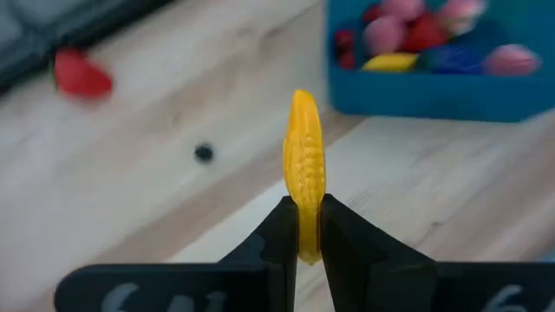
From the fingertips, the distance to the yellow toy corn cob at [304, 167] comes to 0.018m.
